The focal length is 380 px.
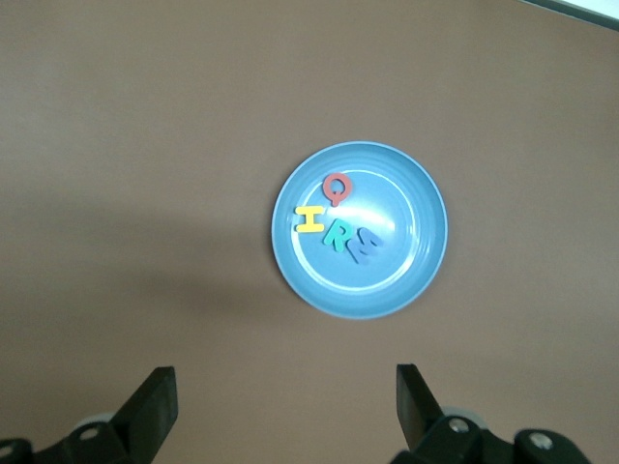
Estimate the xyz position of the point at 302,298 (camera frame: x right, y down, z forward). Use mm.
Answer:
(-11, 75, 433)

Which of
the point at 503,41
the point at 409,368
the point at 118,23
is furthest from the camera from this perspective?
the point at 503,41

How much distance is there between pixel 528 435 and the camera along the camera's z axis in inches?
3.86

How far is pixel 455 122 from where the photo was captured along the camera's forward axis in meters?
0.44

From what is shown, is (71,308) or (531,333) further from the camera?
(531,333)

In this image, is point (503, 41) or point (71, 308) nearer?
point (71, 308)

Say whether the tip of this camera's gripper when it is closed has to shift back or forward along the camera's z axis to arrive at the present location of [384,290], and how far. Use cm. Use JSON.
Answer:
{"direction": "forward", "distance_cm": 26.5}

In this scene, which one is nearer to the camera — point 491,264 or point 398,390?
point 398,390

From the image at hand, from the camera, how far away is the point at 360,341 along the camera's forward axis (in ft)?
1.44

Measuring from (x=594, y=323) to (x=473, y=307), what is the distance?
0.523ft

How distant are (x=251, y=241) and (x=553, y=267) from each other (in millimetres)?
367

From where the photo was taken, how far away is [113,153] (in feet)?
1.34

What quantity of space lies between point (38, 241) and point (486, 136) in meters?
0.52

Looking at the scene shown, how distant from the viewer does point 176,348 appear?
424 mm

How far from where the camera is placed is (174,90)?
41.2cm

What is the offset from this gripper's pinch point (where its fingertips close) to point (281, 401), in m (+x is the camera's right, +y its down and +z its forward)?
(-0.024, 0.137, 0.272)

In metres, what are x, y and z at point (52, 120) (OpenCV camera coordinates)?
(-0.282, -0.123, 0.403)

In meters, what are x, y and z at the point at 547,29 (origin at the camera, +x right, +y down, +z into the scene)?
(0.283, -0.244, 0.443)

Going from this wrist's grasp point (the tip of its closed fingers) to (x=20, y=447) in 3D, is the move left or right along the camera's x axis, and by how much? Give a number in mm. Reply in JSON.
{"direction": "left", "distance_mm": 64}

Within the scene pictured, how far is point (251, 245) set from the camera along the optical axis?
0.43 m

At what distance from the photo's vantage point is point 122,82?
40.7 centimetres

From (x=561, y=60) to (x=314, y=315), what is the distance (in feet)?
1.39

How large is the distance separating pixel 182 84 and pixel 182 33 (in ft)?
0.18

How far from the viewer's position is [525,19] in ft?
1.45

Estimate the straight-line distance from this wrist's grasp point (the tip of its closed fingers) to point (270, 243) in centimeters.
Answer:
27.1

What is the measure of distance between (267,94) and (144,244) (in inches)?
8.56

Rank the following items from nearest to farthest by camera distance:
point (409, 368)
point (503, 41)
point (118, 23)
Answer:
point (409, 368) → point (118, 23) → point (503, 41)
